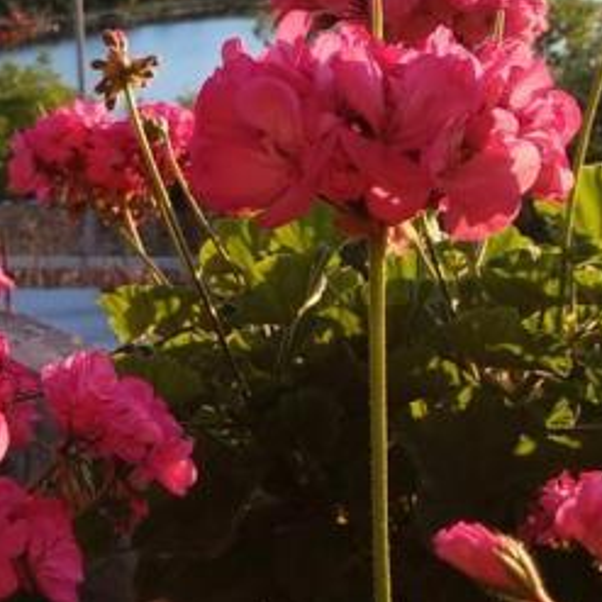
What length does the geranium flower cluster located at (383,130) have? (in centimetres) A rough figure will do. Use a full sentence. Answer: The physical length of the geranium flower cluster located at (383,130) comes to roughly 9 centimetres.
